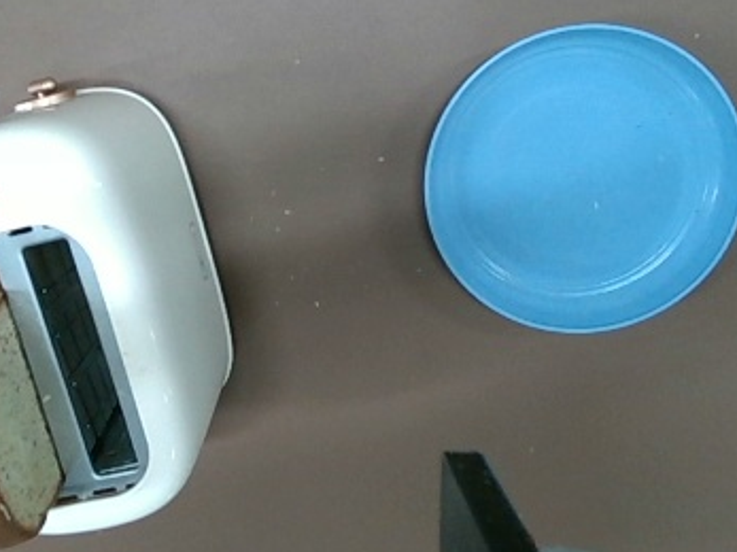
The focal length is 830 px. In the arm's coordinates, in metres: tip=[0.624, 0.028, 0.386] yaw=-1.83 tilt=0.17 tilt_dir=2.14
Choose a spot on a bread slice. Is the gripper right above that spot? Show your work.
Bread slice: pixel (3, 415)
Going straight down, the gripper lands at: (304, 127)
Gap right in the image ≈ -0.131 m
Gap up in the image ≈ -0.101 m
Image right, in the arm's axes = (cos(yaw), sin(yaw)) = (cos(-1.83), sin(-1.83)) = (-0.256, -0.967)
Image up, in the arm's axes = (-sin(yaw), cos(yaw)) = (0.967, -0.256)
Move = gap right * image right + gap up * image up = -0.131 * (-0.256, -0.967) + (-0.101) * (0.967, -0.256) = (-0.064, 0.153) m
New position = tip + move = (0.624, 0.028) + (-0.064, 0.153) = (0.560, 0.181) m
Length of the move = sqrt((-0.064)^2 + 0.153^2) = 0.166 m
Lined up (within 0.02 m)? 0.166 >= 0.02, so no
